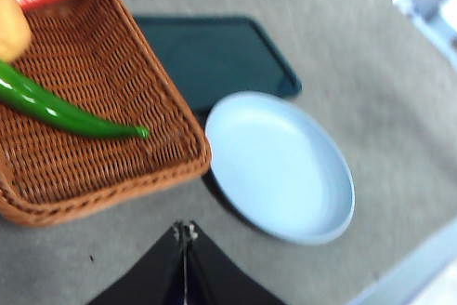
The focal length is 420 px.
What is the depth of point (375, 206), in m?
0.54
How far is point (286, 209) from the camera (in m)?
0.47
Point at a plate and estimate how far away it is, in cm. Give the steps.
Pixel: (280, 168)
Endpoints: (217, 102), (339, 235)
Size in pixels = sqrt((339 - 217)**2 + (235 - 102)**2) = 180 px
Actual size ~ 19.7 cm
Distance from the camera = focal length * actual size / size in pixels = 420 * 19.7 / 180 = 46.0 cm
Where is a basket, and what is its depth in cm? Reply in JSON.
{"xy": [68, 179], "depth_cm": 37.2}
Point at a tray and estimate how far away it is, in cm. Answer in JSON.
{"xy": [220, 52], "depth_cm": 57.6}
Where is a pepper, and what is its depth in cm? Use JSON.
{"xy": [49, 102], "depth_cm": 37.3}
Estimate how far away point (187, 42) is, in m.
0.56
